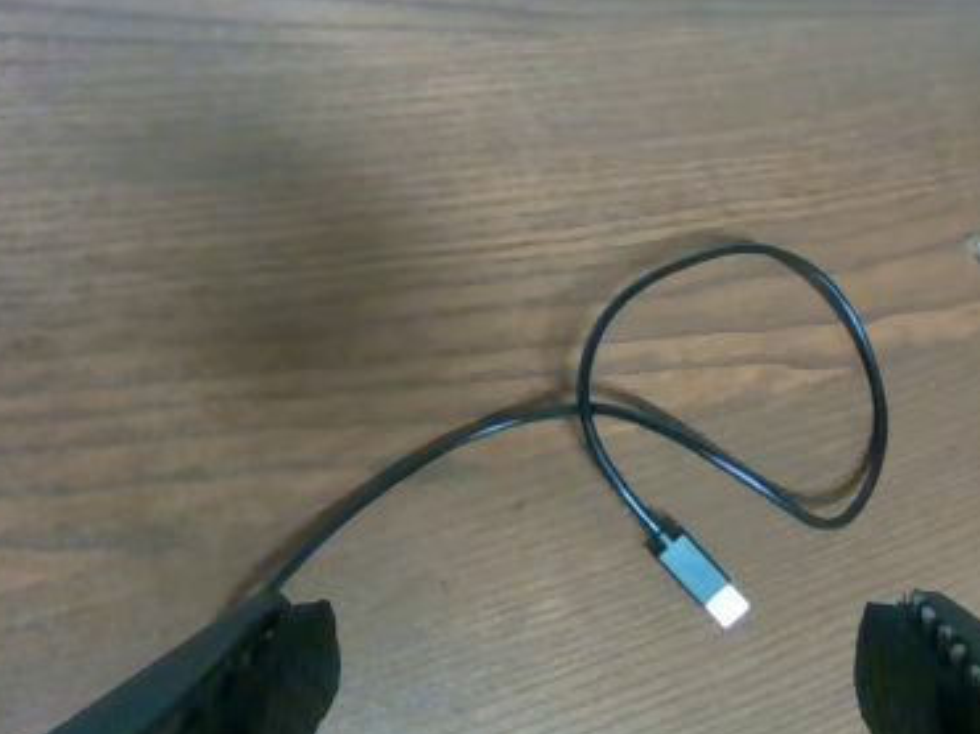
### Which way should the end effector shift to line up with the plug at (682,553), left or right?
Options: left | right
right

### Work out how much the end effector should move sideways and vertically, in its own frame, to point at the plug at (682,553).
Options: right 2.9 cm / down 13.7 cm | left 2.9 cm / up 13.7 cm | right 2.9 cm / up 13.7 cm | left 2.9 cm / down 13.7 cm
right 2.9 cm / down 13.7 cm

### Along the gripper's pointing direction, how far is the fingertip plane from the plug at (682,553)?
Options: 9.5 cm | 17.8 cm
17.8 cm

